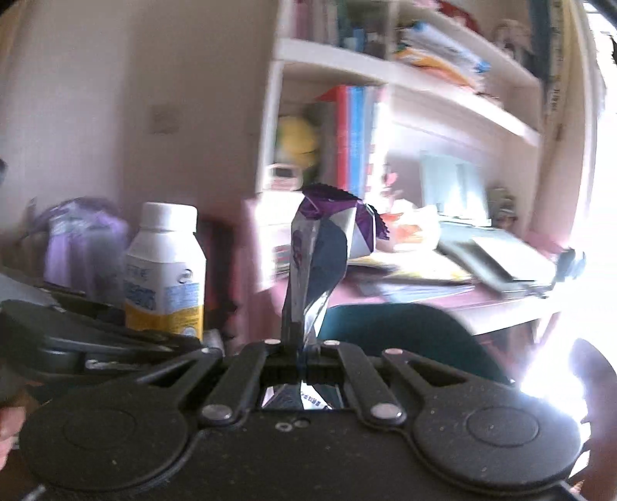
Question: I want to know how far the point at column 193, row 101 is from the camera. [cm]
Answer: That's 68.8 cm.

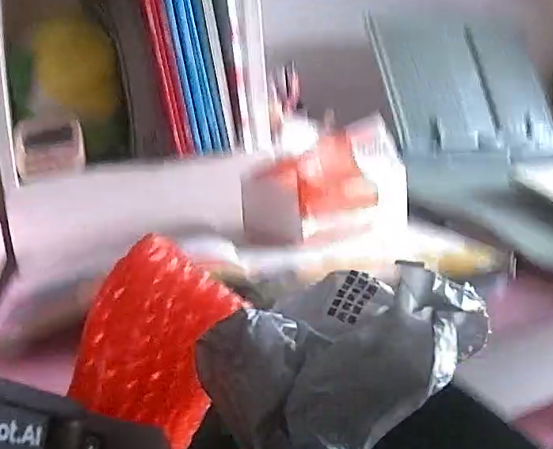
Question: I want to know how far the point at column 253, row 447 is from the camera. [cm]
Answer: That's 11.7 cm.

